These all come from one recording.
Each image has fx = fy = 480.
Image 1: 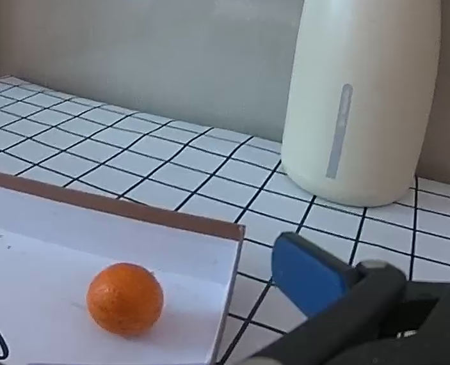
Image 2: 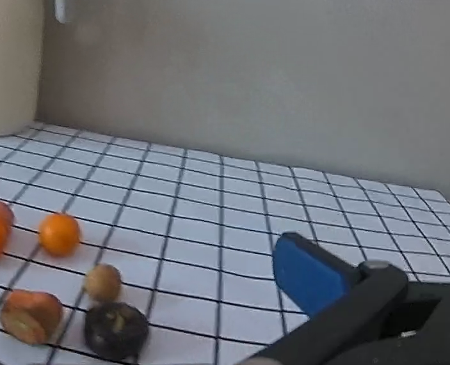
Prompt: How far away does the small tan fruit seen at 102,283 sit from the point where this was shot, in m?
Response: 0.301

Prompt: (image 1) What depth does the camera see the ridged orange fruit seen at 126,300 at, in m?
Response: 0.234

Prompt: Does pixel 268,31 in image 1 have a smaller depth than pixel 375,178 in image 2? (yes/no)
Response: Yes

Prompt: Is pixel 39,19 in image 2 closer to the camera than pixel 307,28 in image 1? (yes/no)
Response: No

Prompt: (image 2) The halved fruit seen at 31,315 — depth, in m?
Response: 0.242

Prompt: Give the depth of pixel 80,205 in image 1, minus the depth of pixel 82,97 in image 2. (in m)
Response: -0.328

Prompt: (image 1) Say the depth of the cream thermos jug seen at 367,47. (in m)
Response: 0.358

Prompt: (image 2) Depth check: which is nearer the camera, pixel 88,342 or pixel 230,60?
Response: pixel 88,342

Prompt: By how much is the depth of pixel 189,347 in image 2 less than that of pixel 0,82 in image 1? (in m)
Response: 0.325

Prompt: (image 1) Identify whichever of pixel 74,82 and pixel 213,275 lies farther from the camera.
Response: pixel 74,82

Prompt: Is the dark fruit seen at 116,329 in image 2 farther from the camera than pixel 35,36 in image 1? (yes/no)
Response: No

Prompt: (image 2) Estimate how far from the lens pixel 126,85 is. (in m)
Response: 0.619

